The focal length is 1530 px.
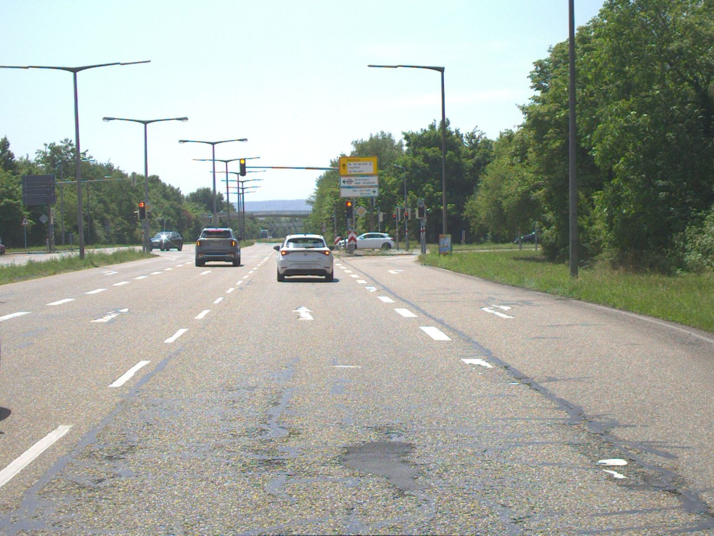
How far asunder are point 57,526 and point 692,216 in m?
40.8

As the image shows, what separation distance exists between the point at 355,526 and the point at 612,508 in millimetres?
1450

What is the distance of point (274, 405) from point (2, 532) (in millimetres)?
5570

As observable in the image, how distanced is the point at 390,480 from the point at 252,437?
1.93 m

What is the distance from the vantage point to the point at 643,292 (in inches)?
1125

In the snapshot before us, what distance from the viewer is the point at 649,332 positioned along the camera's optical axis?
70.8 feet

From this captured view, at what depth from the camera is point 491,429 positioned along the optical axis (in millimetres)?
11481

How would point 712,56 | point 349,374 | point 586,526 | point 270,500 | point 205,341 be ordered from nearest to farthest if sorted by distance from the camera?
point 586,526 < point 270,500 < point 349,374 < point 205,341 < point 712,56

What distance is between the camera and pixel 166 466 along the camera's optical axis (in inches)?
384

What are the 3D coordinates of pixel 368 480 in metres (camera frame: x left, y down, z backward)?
(-0.07, 1.27, -9.20)

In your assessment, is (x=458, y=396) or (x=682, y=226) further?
(x=682, y=226)

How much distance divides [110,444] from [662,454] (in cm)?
379

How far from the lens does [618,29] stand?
50.1 metres

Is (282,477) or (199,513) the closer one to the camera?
(199,513)

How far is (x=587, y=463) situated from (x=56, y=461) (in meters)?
3.45

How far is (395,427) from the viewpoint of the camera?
1166cm

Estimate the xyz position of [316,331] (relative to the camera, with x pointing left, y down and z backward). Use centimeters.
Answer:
(59, 91, -2205)

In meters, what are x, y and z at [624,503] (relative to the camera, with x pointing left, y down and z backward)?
(-1.48, 1.28, -8.43)

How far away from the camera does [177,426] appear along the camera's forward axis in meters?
11.7

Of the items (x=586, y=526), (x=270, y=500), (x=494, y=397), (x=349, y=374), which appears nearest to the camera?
(x=586, y=526)

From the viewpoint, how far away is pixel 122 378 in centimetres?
1520

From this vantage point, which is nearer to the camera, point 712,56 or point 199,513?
point 199,513

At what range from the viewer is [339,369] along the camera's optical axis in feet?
53.4
